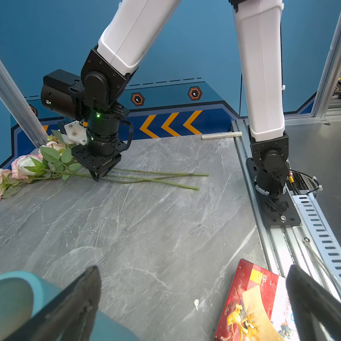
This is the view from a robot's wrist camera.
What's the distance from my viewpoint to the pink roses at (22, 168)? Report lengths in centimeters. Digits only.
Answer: 56.3
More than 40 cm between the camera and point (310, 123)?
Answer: yes
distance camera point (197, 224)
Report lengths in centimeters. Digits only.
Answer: 39.7
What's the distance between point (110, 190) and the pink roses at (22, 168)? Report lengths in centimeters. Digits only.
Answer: 24.6
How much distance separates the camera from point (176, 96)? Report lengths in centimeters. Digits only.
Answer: 64.2
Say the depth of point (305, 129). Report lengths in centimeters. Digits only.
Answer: 55.9
